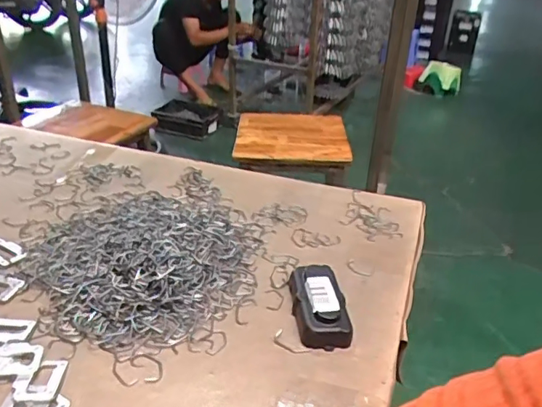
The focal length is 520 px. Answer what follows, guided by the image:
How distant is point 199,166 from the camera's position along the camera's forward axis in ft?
2.69

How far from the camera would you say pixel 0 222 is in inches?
26.64

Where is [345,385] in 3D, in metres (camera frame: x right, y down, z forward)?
(0.066, 0.161, 0.463)

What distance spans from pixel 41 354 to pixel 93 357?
46 millimetres

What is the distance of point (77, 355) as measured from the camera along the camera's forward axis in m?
0.48

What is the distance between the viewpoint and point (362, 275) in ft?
1.98

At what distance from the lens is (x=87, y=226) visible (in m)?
0.67

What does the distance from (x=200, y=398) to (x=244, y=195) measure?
347 millimetres

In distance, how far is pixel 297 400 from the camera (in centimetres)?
44.9

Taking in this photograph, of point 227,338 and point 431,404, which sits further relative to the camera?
point 227,338

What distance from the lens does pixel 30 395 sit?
1.418ft

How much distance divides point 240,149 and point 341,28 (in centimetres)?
165.0

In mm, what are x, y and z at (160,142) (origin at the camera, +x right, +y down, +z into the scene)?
(-577, -322, 2739)

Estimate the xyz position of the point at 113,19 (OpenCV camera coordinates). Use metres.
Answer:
(-0.704, -0.824, 2.337)

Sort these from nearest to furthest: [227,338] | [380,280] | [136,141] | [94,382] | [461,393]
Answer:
[461,393], [94,382], [227,338], [380,280], [136,141]

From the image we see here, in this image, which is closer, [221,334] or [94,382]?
[94,382]

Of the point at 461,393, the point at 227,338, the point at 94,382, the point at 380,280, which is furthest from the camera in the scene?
the point at 380,280

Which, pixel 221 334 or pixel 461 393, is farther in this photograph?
pixel 221 334

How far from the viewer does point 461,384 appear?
277 millimetres

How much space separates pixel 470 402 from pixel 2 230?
1.967ft

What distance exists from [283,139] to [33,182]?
0.70 m

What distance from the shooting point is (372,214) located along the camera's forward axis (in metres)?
0.72

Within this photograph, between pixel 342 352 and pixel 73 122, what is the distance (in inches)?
45.64
